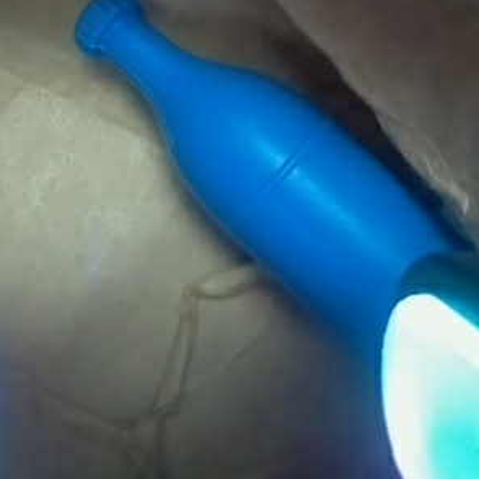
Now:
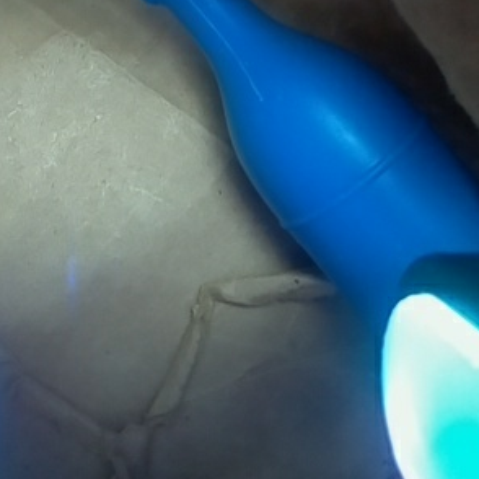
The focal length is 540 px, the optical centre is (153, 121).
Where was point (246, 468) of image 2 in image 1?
[251, 441]
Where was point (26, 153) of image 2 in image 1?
[13, 198]
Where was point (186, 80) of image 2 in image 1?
[142, 110]
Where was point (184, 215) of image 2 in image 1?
[160, 229]
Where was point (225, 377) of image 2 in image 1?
[218, 364]
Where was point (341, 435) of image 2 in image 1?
[330, 399]
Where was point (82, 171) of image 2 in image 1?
[64, 206]
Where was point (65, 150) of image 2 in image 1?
[47, 190]
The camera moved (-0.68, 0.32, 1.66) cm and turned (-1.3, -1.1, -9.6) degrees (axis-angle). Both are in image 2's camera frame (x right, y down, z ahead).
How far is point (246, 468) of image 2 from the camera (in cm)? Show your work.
In image 1: (251, 441)
Lens distortion: too large to triangulate
Estimated depth ≈ 11.2 cm
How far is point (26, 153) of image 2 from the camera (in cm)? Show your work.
In image 1: (13, 198)
Lens distortion: small
With the camera's turn undone = (13, 198) rotated by (1.3, 1.1, 9.6) degrees = (15, 162)
Disparity in x = 15 − 26 = -11 px
Pixels from centre = 15 − 153 = -138 px
Depth = (focal length × move right − pixels from centre × move ahead) ÷ disparity = (540 × (-0.68) − (-138) × 1.66) ÷ (-11) = (-367.2 − (-229.08)) ÷ (-11) = -138.12 ÷ (-11) = 12.6 cm
